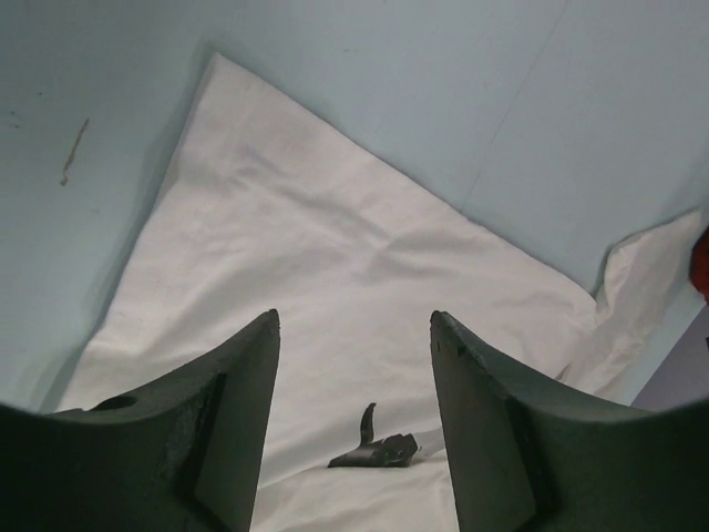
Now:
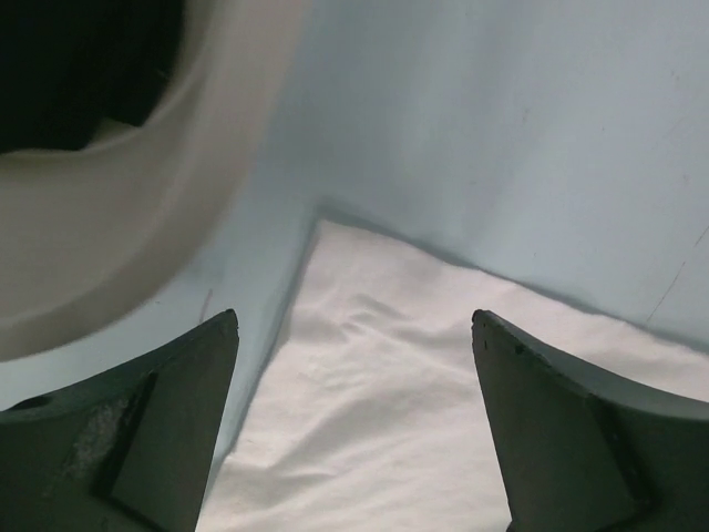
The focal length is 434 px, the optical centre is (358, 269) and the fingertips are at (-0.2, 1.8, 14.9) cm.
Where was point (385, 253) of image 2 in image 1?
[272, 104]
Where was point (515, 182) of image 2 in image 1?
[376, 58]
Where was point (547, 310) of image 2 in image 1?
[398, 185]
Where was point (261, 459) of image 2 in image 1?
[133, 342]
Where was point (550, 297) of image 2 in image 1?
[399, 171]
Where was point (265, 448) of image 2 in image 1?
[138, 326]
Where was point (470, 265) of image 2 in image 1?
[340, 131]
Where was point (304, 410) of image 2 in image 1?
[183, 279]
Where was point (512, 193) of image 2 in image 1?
[374, 68]
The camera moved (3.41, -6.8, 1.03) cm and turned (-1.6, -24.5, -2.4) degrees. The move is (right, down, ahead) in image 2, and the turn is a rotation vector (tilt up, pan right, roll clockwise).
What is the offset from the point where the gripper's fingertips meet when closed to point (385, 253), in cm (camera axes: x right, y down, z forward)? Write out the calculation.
In image 1: (272, 104)
Lens distortion: small
Without the rotation = (272, 104) rotated by (1.6, 24.5, 2.4) degrees = (468, 88)
Shift in y = 88 − 253 = -165 px
Pixels from centre = 88 − 269 = -181 px
Depth = (focal length × move down − pixels from centre × move ahead) ÷ shift = (434 × (-6.8) − (-181) × 1.03) ÷ (-165) = (-2951.2 − (-186.43)) ÷ (-165) = -2764.77 ÷ (-165) = 16.8 cm
Right of the camera = (x − centre x) × depth ÷ focal length = (385 − 358) × 16.8 ÷ 434 = 1.0 cm
Down from the camera = (y − centre y) × depth ÷ focal length = (253 − 269) × 16.8 ÷ 434 = -0.6 cm
Offset = (right, down, depth) − fingertips = (1.0, -0.6, 16.8) − (-0.2, 1.8, 14.9) = (1.2, -2.4, 1.9) cm
Between the fingers? no
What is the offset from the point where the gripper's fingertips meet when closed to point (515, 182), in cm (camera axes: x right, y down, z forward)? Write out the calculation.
In image 1: (376, 58)
Lens distortion: small
Without the rotation = (376, 58) rotated by (1.6, 24.5, 2.4) degrees = (591, 20)
Shift in y = 20 − 182 = -162 px
Pixels from centre = 20 − 269 = -249 px
Depth = (focal length × move down − pixels from centre × move ahead) ÷ shift = (434 × (-6.8) − (-249) × 1.03) ÷ (-162) = (-2951.2 − (-256.47)) ÷ (-162) = -2694.73 ÷ (-162) = 16.6 cm
Right of the camera = (x − centre x) × depth ÷ focal length = (515 − 358) × 16.6 ÷ 434 = 6.0 cm
Down from the camera = (y − centre y) × depth ÷ focal length = (182 − 269) × 16.6 ÷ 434 = -3.3 cm
Offset = (right, down, depth) − fingertips = (6.0, -3.3, 16.6) − (-0.2, 1.8, 14.9) = (6.2, -5.1, 1.7) cm
Between the fingers? no
